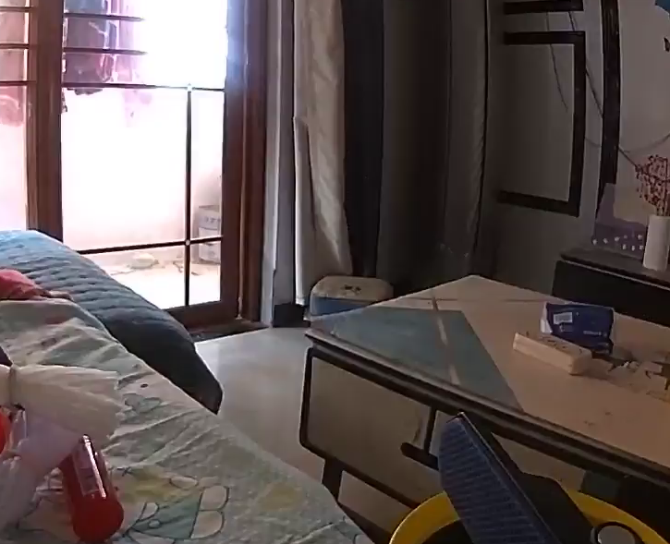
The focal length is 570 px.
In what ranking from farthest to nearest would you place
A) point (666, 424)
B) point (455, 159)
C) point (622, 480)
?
point (455, 159) > point (666, 424) > point (622, 480)

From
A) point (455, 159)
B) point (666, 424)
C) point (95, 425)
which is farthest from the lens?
point (455, 159)

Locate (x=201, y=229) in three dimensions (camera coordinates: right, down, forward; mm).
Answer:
(-545, -174, 2267)

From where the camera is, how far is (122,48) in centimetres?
185.6

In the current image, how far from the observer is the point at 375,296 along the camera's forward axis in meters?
2.08

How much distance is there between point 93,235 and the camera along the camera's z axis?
6.401 feet

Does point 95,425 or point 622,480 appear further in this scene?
point 622,480

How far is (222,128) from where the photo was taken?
7.288 feet

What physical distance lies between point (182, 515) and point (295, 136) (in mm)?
1960

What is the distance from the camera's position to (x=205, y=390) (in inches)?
39.80

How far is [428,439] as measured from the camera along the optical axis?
0.96m

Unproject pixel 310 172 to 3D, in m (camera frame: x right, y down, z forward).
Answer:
(-0.092, -0.385, 2.181)

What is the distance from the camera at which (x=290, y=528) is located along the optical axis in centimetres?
33.1

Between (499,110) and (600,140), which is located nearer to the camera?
(600,140)

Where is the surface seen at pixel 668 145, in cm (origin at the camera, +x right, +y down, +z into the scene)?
(141.8, -49.6, 202.5)

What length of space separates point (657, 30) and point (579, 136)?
613mm

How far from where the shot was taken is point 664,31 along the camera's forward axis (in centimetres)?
193.9

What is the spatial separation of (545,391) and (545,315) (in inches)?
10.51

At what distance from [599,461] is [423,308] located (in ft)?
2.08

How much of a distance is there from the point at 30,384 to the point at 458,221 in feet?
7.60

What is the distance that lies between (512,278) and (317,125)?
48.28 inches

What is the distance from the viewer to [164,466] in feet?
1.25

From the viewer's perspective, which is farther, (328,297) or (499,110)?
(499,110)
